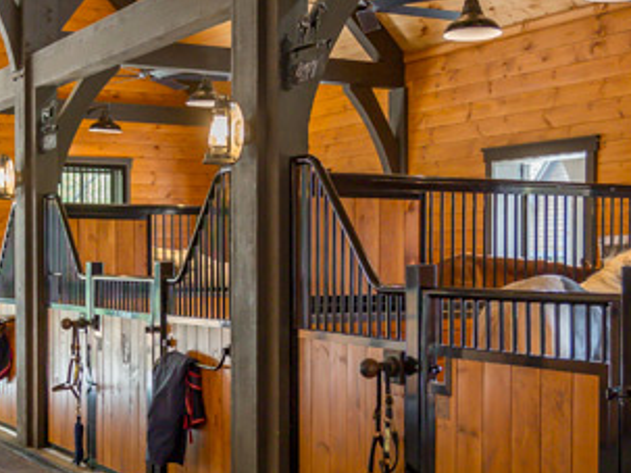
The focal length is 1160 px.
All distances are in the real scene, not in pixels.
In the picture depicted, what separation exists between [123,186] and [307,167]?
24.7ft

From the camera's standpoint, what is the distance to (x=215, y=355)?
4.96 metres

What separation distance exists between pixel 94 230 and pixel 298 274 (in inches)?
173

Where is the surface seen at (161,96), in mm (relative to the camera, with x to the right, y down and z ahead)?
(-1555, -1400, 11830)

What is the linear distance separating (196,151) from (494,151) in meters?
4.34

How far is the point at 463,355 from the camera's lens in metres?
3.40

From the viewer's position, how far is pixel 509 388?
3.19 m

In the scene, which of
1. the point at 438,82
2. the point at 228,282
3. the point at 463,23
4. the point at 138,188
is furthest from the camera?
the point at 138,188

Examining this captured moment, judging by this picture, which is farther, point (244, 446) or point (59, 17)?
point (59, 17)

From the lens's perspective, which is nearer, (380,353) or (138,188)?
(380,353)

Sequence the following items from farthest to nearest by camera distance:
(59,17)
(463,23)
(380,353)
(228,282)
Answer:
(59,17)
(463,23)
(228,282)
(380,353)

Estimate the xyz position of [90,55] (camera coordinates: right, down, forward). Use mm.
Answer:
(-1260, -1010, 6581)

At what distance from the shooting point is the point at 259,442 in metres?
4.43

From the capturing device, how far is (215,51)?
9198mm

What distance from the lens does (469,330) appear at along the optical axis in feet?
14.9

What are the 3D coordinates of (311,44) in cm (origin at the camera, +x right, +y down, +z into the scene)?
(-2, -72, 444)

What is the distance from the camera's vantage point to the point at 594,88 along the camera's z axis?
25.9 ft

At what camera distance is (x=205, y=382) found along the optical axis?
503cm

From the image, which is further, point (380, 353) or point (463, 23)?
point (463, 23)

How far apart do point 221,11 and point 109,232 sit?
3.89 metres

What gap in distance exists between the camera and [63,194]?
11504 millimetres

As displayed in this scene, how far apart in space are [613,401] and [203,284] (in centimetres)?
265

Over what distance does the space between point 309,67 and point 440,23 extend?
16.0ft
